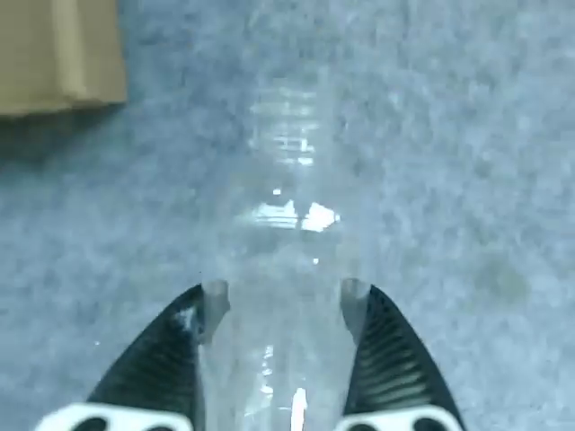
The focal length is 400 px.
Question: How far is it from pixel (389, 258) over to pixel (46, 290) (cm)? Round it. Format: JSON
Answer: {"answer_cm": 14}

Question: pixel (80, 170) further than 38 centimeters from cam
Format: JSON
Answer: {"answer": false}

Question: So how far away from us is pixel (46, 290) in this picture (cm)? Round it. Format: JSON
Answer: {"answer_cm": 17}

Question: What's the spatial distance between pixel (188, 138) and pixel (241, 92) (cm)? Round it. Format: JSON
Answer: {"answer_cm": 3}

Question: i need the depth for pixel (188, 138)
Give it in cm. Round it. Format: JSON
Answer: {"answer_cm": 16}

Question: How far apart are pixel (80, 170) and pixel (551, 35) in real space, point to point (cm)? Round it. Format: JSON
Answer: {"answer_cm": 19}

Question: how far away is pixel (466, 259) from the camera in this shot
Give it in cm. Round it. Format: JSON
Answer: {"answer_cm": 17}

